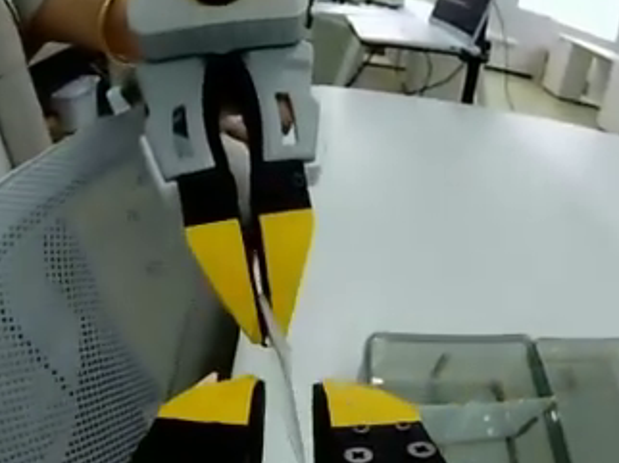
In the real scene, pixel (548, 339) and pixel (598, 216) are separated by 32.7 centimetres, point to point.
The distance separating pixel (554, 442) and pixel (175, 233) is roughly 28.1 centimetres.
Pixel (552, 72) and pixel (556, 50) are 25.7 centimetres apart.
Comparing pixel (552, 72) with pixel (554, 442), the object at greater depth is pixel (552, 72).
